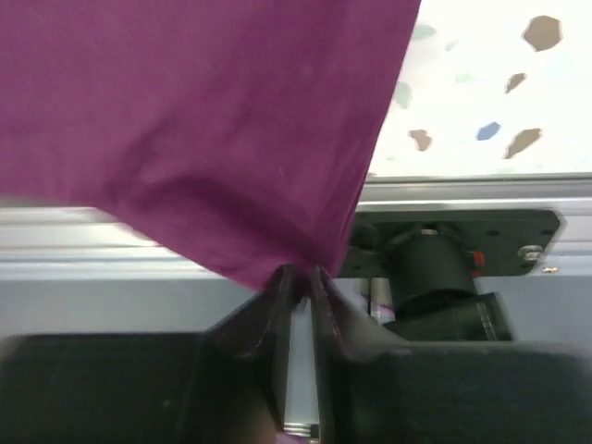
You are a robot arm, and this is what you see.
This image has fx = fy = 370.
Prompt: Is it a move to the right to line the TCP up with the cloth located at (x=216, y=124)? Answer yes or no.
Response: no

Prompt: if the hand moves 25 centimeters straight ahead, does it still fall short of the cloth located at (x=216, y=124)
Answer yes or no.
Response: no

